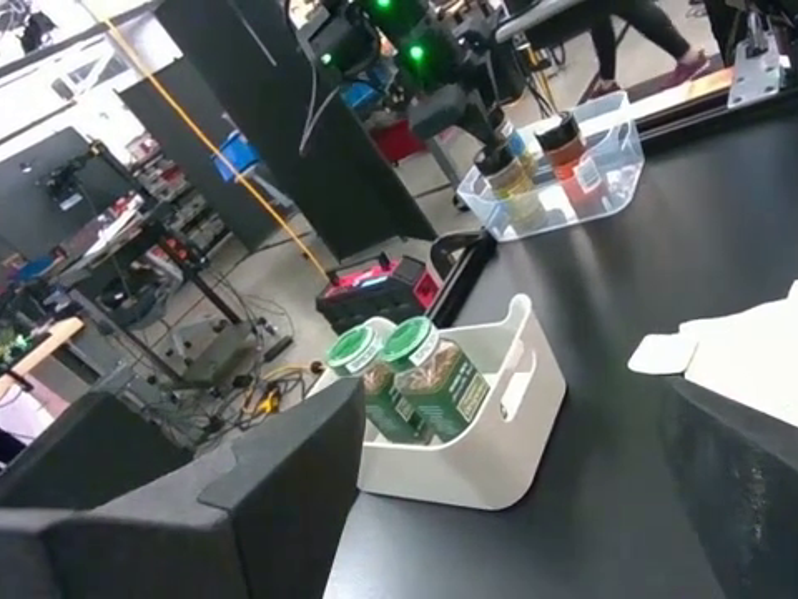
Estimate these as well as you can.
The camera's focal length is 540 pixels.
> Sideways move to line up with the spice jar located at (443, 385), please.
Estimate: 2.5 cm to the left.
> Depth estimate for the spice jar located at (443, 385), please.
37.6 cm from the camera.
